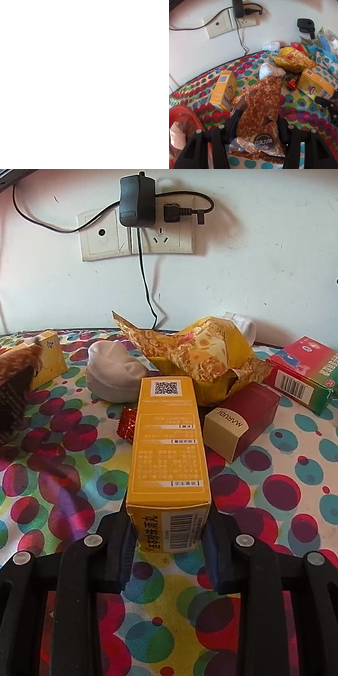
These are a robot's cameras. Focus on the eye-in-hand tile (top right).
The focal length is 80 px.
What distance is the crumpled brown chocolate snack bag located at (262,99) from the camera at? 99 mm
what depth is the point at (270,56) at 214 mm
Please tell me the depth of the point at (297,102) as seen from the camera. 167 mm
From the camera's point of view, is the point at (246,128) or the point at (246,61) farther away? the point at (246,61)
